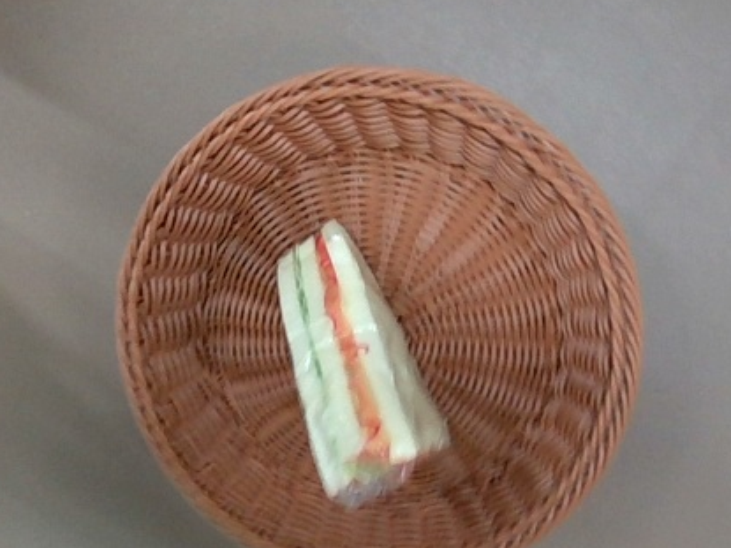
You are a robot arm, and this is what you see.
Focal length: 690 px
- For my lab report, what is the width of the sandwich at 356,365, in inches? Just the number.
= 2.5
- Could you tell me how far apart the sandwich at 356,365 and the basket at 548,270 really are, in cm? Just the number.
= 13.4
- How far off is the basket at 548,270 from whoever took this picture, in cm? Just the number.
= 39.2
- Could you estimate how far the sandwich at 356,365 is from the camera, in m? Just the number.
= 0.336
